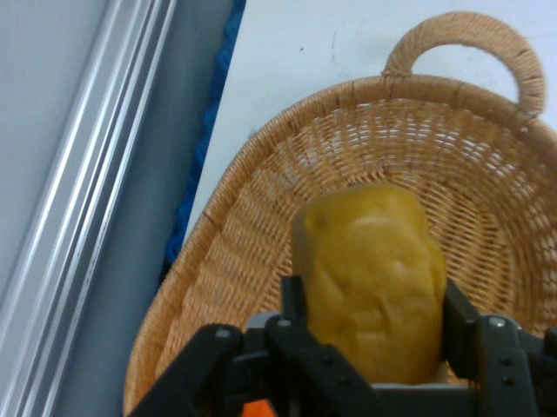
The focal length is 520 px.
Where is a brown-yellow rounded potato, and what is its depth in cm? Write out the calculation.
Position in the image: (368, 261)
Edge pixels: (305, 289), (445, 281)
Span in pixels = sqrt((445 - 305)^2 + (289 - 281)^2) = 140 px
Real span: about 4.3 cm
Depth = focal length * real span / span in pixels = 520 * 4.3 / 140 = 16.0 cm
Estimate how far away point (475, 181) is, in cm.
41.5
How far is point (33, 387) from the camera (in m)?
0.509
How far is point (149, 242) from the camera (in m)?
0.740
